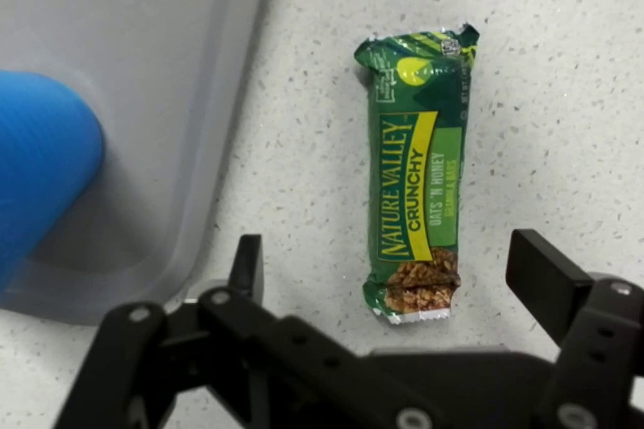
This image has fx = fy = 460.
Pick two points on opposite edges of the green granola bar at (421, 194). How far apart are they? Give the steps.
True span ≈ 12.6 cm
Edges: (416, 33), (426, 318)
Span in pixels = √((426 - 416)² + (318 - 33)²) = 285 px
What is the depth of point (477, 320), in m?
0.245
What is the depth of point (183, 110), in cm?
20.5
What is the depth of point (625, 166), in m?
0.221
